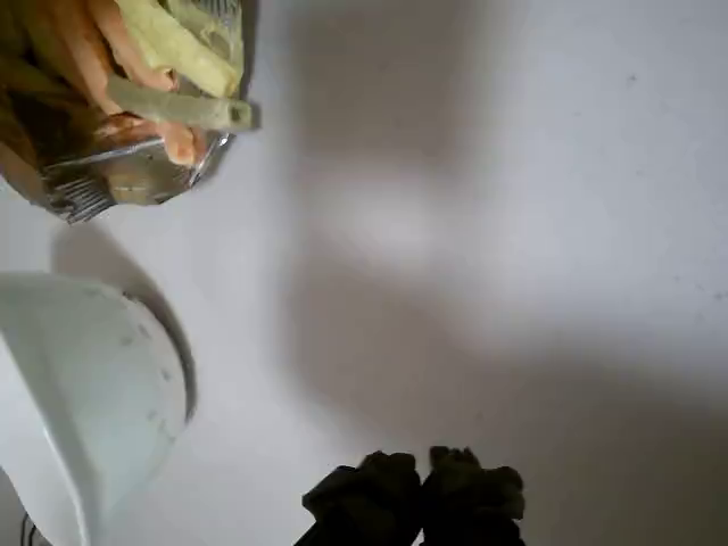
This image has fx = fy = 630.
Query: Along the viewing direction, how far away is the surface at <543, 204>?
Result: It's 12.6 cm away.
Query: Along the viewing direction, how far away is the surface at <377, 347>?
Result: It's 16.8 cm away.
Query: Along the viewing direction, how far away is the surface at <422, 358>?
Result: It's 16.0 cm away.
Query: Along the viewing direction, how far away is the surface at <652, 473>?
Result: It's 13.1 cm away.
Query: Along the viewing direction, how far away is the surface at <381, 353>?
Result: It's 16.8 cm away.
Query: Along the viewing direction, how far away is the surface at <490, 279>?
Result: It's 14.0 cm away.
